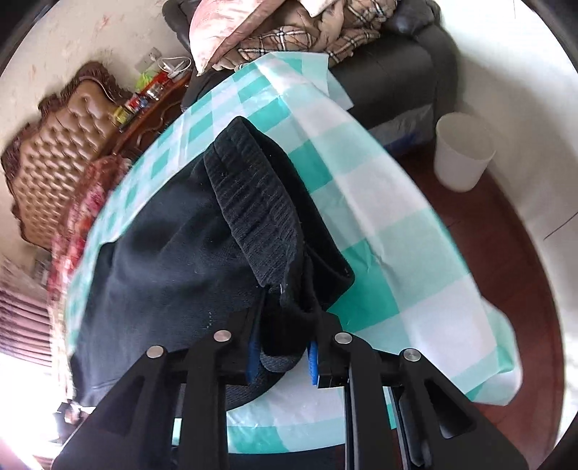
the depth at the checked cloth @ [397, 224]? 14.3 cm
What's the camera's distance to the point at [314, 208]? 15.8 cm
Find the distance between the point at [353, 158] and the camera. 17.5 cm
Find the distance between the point at [427, 325] and the camera. 11.4 cm
Please identify which of the point at [316, 191] and the point at [196, 131] is nearest the camera. the point at [316, 191]
In this image, is the point at [450, 191] over 30 cm away from the camera? (yes/no) yes
How far apart are the point at [427, 325] and the checked cloth @ [397, 224] in real space, point to point? 7.2 cm
Say the depth of the point at [354, 84]. 46.4 cm
